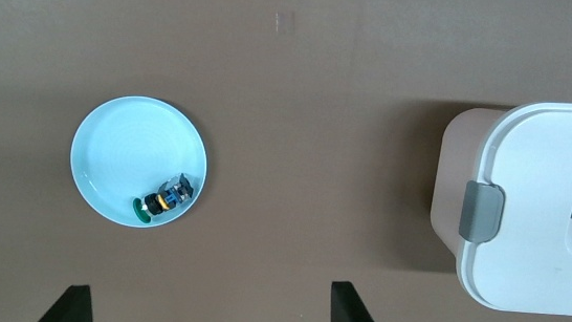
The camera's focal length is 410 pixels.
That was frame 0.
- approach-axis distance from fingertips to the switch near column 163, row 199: 39 centimetres
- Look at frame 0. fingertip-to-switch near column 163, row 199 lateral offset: Left: 9 centimetres
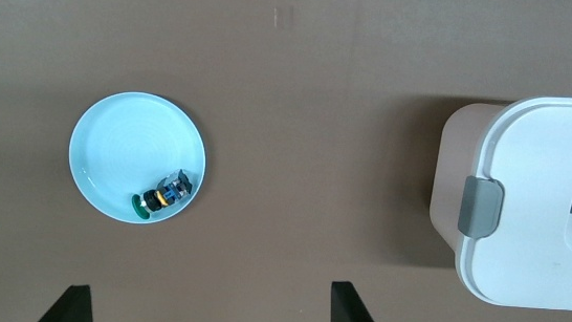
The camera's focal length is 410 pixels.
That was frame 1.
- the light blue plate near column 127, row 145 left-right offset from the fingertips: Left: 15 centimetres
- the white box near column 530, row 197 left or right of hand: Right
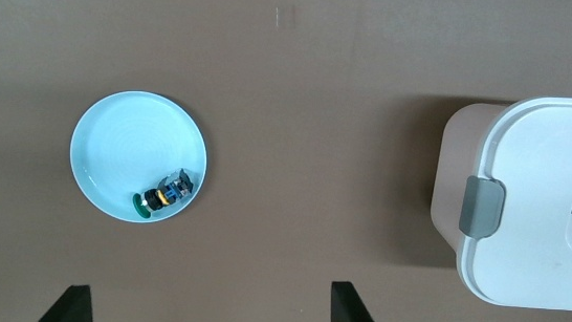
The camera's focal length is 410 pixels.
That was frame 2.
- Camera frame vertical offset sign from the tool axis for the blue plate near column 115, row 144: Up
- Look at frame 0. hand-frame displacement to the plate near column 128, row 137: Left: 15 centimetres, then up: 3 centimetres, then forward: 41 centimetres
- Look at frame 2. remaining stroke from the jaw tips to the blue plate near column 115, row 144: 41 centimetres
